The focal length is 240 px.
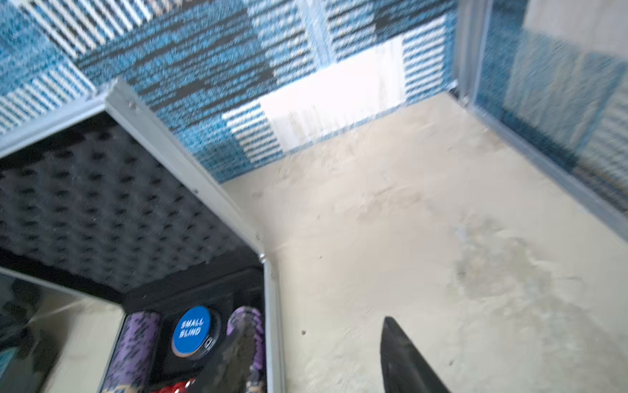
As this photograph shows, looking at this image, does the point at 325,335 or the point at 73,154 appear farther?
the point at 325,335

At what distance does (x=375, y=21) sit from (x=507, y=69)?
0.682 feet

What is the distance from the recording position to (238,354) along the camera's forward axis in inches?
3.13

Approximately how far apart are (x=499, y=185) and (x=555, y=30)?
6.75 inches

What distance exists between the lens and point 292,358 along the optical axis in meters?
0.25

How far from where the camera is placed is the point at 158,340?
0.29 meters

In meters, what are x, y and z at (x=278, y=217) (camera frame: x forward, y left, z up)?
(0.381, 0.055, -0.031)

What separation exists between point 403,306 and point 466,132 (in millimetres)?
275

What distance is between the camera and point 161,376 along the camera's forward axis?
0.902 ft

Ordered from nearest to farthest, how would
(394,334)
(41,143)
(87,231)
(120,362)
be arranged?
(394,334), (41,143), (87,231), (120,362)

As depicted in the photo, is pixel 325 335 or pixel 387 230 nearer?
pixel 325 335

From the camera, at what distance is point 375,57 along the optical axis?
406 millimetres

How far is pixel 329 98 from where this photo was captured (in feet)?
1.44

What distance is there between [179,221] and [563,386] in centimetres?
35.8

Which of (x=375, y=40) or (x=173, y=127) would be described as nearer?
(x=375, y=40)

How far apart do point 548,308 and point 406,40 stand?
0.38 metres

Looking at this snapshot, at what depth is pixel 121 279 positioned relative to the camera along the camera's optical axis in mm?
299

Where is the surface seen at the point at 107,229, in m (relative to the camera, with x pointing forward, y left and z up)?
(0.238, 0.202, -0.030)

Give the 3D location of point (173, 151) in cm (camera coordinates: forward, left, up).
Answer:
(19.6, 11.3, 3.4)

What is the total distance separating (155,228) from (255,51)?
27.7 centimetres

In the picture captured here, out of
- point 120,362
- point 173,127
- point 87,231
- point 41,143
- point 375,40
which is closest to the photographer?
point 41,143

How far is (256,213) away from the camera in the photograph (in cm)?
40.3

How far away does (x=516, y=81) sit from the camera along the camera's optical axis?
1.142 ft
